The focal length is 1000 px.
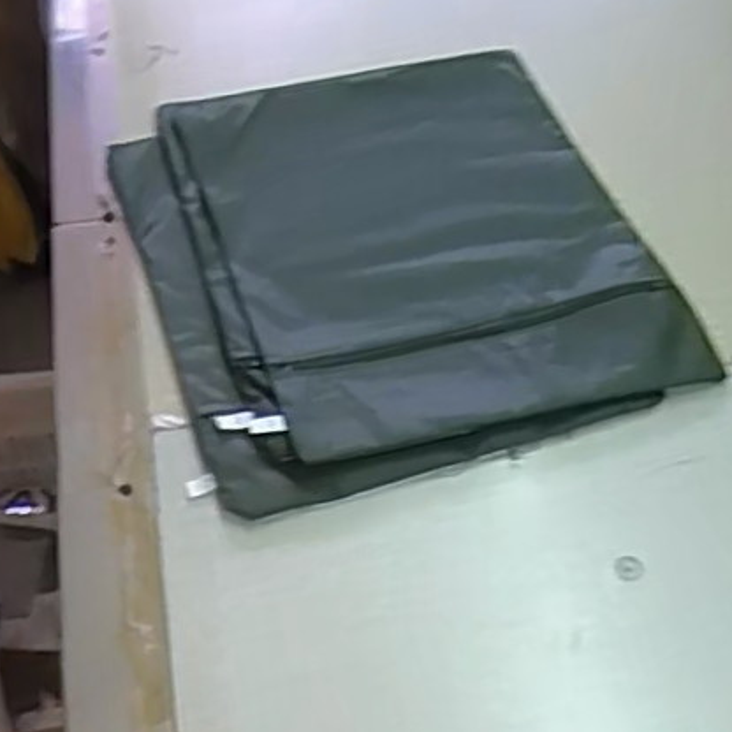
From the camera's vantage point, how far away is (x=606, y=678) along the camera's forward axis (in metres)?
0.48

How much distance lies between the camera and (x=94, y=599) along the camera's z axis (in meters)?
0.49

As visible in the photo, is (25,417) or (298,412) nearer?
(298,412)

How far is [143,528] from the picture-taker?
1.680 ft

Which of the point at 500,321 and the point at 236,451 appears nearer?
the point at 236,451

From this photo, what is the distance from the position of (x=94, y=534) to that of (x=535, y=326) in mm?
284

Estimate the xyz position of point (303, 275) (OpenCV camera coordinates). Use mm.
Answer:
(-39, -57, 627)

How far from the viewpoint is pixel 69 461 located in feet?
1.72

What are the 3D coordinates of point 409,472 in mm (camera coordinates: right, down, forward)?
(23, 58, 539)

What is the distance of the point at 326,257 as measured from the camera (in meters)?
0.64

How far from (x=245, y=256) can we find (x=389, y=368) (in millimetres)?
123

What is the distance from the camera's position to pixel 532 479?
0.54 m

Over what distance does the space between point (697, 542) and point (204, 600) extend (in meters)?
0.26

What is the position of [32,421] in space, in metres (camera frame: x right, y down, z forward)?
(-0.367, 0.061, 1.089)

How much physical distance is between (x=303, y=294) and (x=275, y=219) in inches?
2.71

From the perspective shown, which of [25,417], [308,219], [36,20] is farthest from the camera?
[36,20]

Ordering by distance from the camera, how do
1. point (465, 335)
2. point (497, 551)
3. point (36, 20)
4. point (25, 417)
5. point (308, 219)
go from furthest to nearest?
point (36, 20) > point (25, 417) > point (308, 219) > point (465, 335) > point (497, 551)

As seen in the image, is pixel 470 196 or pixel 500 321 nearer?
pixel 500 321

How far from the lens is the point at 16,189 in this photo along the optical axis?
1359 millimetres

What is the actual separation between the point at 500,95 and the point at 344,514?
1.230 feet

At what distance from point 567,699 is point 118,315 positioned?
32.9 cm

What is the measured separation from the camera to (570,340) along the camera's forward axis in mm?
599

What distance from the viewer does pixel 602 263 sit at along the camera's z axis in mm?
643
